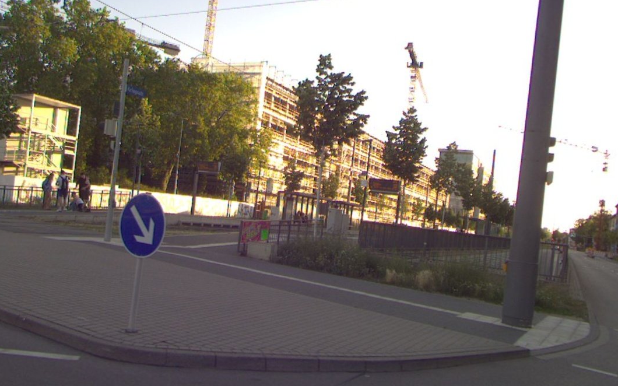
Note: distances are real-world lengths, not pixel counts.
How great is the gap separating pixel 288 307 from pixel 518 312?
4166 millimetres

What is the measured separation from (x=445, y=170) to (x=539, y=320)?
26197 millimetres

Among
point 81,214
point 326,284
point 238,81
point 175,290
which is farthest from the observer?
point 238,81

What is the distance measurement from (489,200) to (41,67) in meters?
51.1

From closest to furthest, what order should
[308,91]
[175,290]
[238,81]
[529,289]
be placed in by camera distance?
[175,290] < [529,289] < [308,91] < [238,81]

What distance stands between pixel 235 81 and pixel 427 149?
47462 mm

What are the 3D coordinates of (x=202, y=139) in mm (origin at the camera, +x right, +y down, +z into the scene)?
(-12126, -5813, 64910)

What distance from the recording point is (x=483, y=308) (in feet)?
39.0

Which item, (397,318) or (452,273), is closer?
(397,318)

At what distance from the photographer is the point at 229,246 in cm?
1805

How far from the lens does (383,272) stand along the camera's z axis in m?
15.4

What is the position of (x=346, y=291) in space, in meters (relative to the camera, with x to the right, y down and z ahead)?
(0.73, 1.86, 11.25)

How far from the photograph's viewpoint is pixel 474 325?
9.32 meters

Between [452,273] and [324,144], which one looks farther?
[324,144]

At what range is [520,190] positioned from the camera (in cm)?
994

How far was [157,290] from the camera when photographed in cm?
783

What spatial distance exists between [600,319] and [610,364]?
5.84 metres

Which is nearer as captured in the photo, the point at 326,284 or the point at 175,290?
the point at 175,290

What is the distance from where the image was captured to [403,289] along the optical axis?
43.9 feet

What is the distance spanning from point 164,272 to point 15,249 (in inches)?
106

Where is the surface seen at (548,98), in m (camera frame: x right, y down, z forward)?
(4.00, -1.51, 9.89)

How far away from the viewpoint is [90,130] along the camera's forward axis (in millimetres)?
62213

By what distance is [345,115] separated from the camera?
1823 cm
